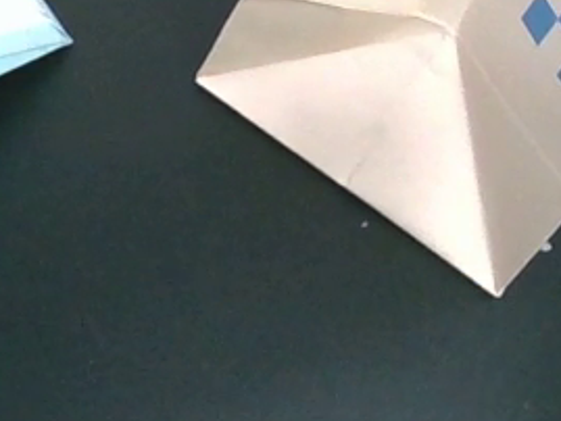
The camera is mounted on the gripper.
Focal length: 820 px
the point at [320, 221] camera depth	0.326 m
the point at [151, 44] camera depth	0.344 m
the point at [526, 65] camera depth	0.264 m
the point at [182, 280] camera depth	0.301 m
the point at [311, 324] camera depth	0.306 m
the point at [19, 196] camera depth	0.301 m
